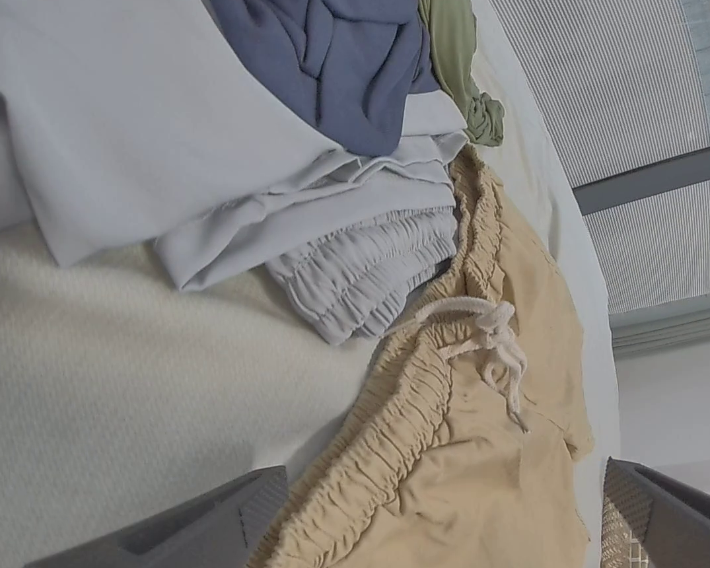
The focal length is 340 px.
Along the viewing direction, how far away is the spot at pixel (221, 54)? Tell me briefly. It's roughly 10.8 cm from the lens.
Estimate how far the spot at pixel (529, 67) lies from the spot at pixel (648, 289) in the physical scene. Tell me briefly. The distance is about 140.6 cm.
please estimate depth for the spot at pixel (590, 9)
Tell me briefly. I'd say 87.9 cm.
